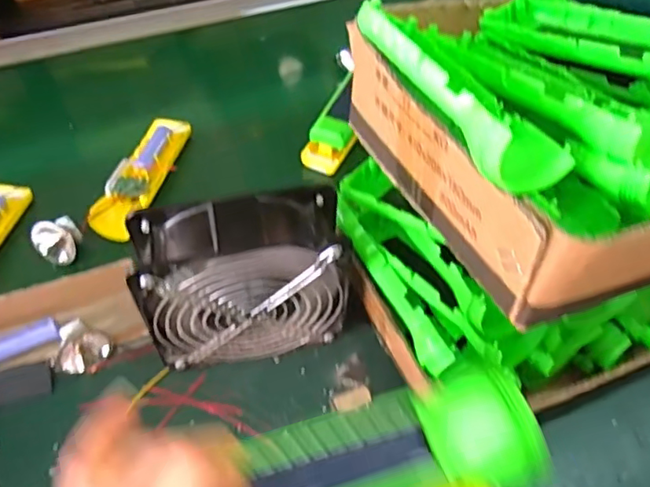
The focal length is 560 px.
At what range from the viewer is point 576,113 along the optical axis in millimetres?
275

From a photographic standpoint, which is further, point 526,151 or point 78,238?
point 78,238

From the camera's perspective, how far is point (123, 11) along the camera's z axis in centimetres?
82.4

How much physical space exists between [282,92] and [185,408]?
65.8 centimetres

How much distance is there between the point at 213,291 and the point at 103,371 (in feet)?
0.51

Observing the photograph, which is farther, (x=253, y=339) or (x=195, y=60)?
(x=195, y=60)

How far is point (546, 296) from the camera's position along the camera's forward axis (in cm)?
27.0

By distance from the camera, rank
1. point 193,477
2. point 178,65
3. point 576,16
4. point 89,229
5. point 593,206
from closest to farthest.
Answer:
point 193,477 < point 593,206 < point 576,16 < point 89,229 < point 178,65

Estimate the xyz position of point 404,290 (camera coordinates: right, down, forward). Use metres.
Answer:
(0.057, 0.033, 0.401)

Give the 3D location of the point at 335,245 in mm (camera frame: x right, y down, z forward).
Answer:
(7, 1, 376)

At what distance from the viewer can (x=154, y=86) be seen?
0.91 m

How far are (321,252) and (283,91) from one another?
0.66 m

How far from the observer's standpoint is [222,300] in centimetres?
39.4

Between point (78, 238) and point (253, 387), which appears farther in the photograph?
point (78, 238)

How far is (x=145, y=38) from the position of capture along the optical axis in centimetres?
87.4

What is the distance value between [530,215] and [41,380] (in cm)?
40.4

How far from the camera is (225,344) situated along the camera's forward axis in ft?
1.44

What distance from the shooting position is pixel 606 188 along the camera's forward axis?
0.27 metres

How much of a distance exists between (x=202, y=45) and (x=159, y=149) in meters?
0.38

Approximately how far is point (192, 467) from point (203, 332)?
197 millimetres

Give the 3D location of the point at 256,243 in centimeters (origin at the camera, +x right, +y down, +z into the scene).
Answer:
(-4.4, 0.0, 36.5)

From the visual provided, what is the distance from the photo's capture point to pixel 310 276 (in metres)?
0.39

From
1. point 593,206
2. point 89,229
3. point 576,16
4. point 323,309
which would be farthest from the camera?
point 89,229
